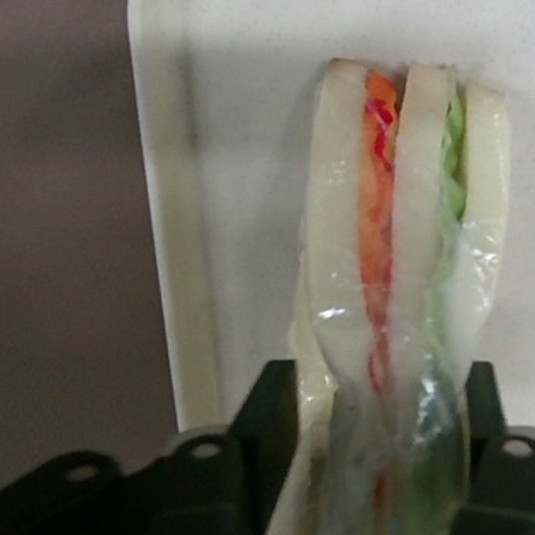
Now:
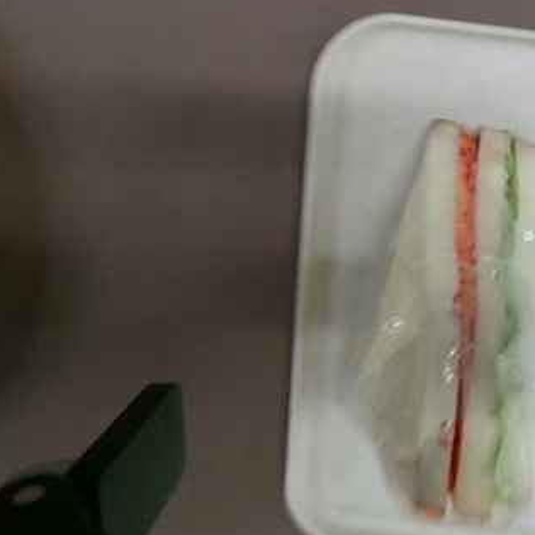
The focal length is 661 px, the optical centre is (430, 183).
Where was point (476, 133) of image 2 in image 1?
[399, 74]
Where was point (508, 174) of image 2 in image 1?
[452, 136]
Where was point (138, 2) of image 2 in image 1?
out of view
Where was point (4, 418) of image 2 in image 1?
out of view
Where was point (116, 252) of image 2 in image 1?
out of view
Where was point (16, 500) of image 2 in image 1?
on the gripper
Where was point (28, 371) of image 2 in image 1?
out of view
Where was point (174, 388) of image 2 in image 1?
on the gripper
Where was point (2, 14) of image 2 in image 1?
out of view
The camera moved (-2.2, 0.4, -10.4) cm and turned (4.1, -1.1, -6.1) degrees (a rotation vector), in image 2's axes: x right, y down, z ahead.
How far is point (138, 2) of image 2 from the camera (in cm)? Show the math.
In image 1: out of view, so can't triangulate
Depth by eye ≈ 28.7 cm
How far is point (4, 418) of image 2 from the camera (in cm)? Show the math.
In image 1: out of view, so can't triangulate
Depth by eye ≈ 33.9 cm
